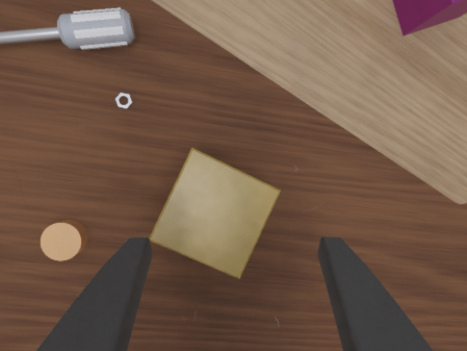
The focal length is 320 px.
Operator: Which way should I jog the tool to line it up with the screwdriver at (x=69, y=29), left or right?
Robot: left
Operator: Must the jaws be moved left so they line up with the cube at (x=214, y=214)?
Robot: yes
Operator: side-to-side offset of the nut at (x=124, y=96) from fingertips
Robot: left: 7.7 cm
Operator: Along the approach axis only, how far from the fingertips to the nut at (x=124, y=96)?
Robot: 14.7 cm
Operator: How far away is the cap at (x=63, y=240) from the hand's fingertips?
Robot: 16.0 cm
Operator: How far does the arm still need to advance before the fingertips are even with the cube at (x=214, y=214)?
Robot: 6.6 cm
